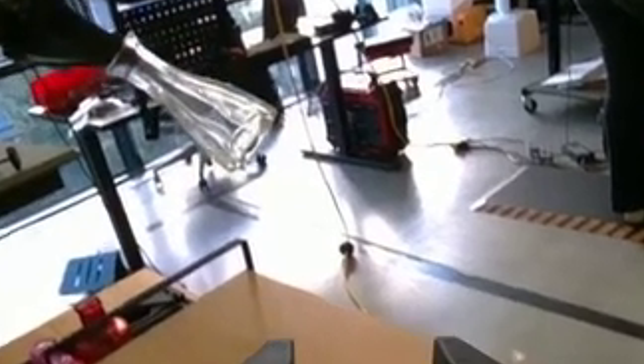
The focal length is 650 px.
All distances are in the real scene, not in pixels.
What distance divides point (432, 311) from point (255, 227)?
1148 mm

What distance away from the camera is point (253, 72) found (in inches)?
107.99

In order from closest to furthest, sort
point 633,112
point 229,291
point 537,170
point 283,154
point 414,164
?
point 229,291 → point 633,112 → point 537,170 → point 414,164 → point 283,154

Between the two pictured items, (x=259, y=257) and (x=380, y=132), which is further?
(x=380, y=132)

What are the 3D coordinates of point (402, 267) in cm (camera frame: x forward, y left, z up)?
(247.9, -31.0, -33.3)

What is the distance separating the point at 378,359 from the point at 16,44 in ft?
1.13

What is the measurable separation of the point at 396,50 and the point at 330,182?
174.9 cm

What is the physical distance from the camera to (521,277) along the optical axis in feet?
7.39

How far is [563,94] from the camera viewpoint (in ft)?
11.57

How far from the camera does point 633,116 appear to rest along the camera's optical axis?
88.45 inches

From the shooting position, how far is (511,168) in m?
3.10

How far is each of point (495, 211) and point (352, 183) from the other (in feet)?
2.70

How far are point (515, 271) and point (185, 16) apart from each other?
1505mm

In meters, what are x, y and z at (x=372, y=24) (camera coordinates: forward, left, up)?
(3.175, -0.239, 0.739)

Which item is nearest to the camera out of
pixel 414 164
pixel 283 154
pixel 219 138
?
pixel 219 138

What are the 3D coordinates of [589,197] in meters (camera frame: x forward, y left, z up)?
(2.686, -1.101, -0.071)

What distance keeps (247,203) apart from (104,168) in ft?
3.11

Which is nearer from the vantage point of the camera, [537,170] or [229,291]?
[229,291]

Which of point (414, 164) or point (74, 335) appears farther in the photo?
point (414, 164)

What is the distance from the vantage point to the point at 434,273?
2.39m

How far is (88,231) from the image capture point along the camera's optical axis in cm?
326.3

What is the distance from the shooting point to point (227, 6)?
8.362ft

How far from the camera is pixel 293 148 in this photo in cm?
400.4
